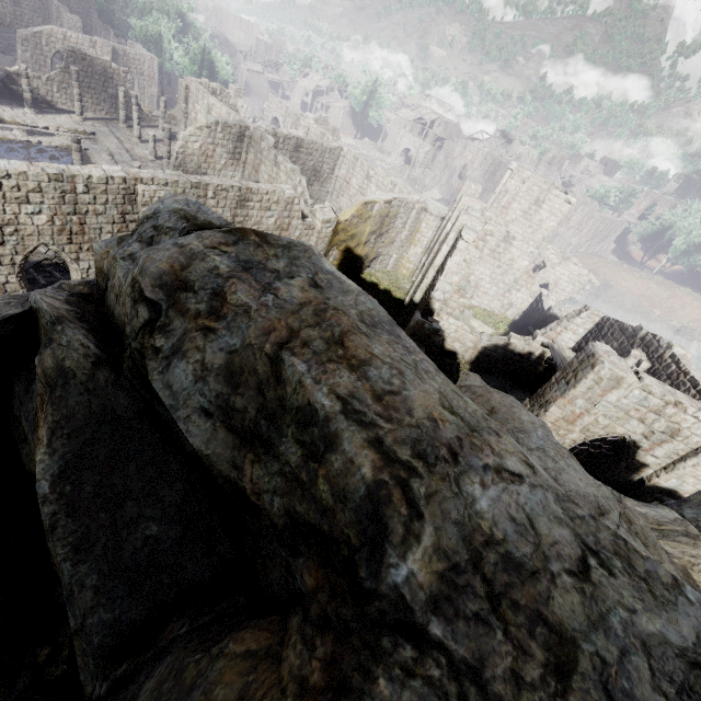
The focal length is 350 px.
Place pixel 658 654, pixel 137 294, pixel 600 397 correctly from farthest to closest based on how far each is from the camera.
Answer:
1. pixel 600 397
2. pixel 137 294
3. pixel 658 654

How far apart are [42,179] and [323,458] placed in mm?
16455

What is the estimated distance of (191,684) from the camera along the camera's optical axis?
1.21 metres

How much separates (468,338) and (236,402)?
22435 mm

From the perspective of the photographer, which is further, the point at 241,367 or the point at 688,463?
the point at 688,463

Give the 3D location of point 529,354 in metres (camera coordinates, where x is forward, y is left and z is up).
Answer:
(22.05, -11.26, -0.24)

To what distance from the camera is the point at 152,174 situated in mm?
14625

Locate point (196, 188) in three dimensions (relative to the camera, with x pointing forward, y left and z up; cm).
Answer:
(1588, 697, 732)

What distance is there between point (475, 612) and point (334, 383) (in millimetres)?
895

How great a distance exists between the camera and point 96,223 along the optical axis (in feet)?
46.8

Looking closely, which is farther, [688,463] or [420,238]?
[420,238]

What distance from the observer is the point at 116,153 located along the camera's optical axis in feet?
95.6

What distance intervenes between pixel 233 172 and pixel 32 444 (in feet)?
93.7

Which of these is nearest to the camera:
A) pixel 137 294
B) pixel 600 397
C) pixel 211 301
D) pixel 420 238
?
pixel 211 301

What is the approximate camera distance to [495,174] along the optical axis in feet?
196

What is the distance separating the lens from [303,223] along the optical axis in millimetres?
21281

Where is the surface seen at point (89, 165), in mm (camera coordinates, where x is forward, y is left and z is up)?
(13297, 9910, 7002)

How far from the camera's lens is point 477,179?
61969 mm

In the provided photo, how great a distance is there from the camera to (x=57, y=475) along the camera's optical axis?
6.37 feet

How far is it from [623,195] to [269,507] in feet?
341

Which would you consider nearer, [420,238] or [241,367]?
[241,367]

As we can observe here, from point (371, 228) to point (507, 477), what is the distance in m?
25.6

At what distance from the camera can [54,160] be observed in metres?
26.1
